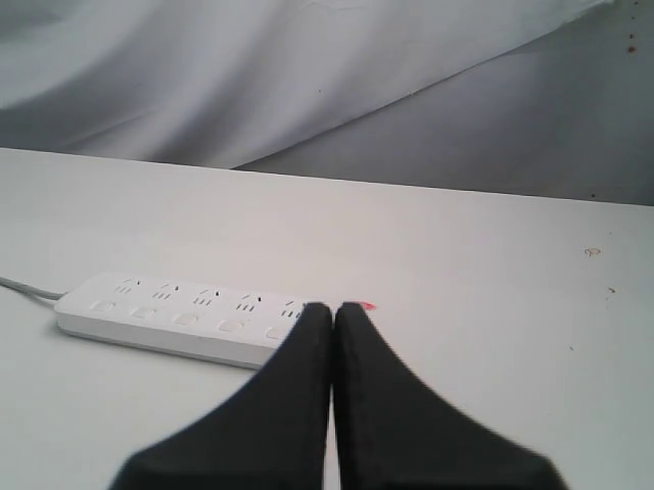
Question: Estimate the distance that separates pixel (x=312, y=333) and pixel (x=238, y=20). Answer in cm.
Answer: 82.5 cm

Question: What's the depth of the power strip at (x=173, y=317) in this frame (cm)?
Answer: 42.3 cm

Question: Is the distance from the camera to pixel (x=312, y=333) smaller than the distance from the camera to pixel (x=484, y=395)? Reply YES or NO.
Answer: YES

